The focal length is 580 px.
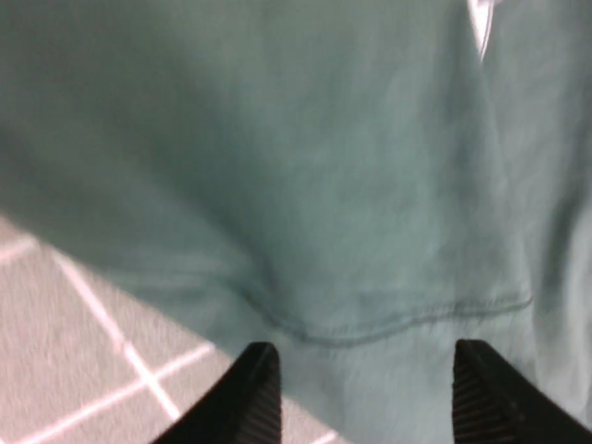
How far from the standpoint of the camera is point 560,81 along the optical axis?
164mm

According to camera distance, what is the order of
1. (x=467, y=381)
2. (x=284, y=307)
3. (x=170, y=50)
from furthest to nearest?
(x=284, y=307) → (x=170, y=50) → (x=467, y=381)

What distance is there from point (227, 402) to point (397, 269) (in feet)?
0.290

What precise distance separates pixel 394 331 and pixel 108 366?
81mm

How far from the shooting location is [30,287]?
15.3cm

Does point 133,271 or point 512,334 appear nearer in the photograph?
point 133,271

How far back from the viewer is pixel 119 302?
16.0cm

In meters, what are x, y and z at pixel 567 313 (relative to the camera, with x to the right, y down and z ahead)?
(0.090, 0.031, 0.189)

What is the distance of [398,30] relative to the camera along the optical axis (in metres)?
0.149

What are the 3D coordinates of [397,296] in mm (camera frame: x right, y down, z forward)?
(30, 22, 171)

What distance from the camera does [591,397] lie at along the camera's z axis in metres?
0.204

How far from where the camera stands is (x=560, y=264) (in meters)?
0.182

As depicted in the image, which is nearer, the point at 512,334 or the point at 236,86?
the point at 236,86

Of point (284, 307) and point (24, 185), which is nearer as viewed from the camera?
point (24, 185)

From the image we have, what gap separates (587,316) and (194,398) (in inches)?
5.17

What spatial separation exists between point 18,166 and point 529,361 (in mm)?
158

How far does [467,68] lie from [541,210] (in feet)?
0.168

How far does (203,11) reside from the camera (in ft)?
0.450

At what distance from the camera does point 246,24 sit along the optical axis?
0.460 ft

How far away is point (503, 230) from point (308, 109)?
7.1 centimetres

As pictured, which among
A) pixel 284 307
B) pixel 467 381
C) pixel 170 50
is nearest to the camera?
pixel 467 381

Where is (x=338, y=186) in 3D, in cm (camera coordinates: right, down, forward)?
(1.2, -1.0, 15.7)

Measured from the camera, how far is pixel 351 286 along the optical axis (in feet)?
0.545
